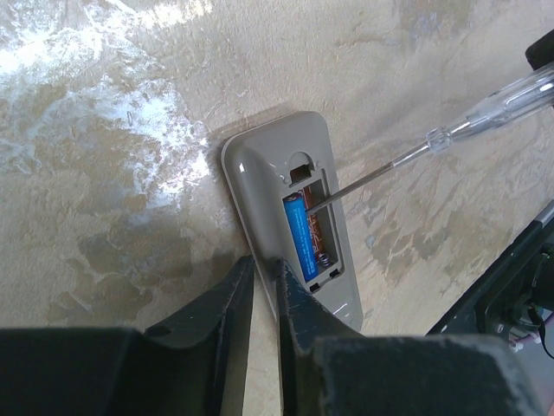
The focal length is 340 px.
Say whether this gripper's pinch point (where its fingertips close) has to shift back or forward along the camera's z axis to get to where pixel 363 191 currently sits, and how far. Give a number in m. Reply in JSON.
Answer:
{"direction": "forward", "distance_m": 0.046}

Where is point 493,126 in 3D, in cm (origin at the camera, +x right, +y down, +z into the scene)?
(7.9, -3.1, 12.5)

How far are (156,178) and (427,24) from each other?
17.2 cm

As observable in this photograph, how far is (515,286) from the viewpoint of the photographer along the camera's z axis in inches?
12.86

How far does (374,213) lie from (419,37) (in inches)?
4.05

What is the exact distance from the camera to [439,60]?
0.668 feet

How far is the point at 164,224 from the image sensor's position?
0.134 m

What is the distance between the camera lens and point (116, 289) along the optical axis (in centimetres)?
13.0

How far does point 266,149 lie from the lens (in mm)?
130

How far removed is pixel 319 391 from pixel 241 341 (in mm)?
80

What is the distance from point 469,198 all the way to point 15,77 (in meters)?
0.282

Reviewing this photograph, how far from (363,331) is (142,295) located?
15.3cm

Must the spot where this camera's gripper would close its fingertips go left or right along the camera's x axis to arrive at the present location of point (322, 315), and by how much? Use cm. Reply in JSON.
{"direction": "right", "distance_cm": 1.8}

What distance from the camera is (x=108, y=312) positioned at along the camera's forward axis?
0.429ft

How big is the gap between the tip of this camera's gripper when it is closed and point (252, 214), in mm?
25

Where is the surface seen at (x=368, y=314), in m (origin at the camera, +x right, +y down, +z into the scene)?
(0.058, 0.069, 0.226)

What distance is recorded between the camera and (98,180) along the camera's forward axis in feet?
0.386

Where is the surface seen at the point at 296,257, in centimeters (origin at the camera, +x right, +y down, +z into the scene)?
(0.6, 2.1, 15.0)

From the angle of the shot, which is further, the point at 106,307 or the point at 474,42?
the point at 474,42

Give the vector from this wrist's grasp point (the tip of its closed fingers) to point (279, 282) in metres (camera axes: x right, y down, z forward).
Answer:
(0.007, 0.000, -0.034)

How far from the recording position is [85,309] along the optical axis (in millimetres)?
126

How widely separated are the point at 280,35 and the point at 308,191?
0.067m

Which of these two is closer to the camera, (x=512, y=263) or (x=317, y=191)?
(x=317, y=191)

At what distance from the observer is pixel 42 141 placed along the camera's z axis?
0.106 m

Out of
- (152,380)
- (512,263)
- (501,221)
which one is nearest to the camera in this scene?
(152,380)

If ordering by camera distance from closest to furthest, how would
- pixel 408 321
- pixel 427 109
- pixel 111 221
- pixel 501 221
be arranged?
pixel 111 221 → pixel 427 109 → pixel 408 321 → pixel 501 221

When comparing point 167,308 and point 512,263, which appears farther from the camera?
point 512,263
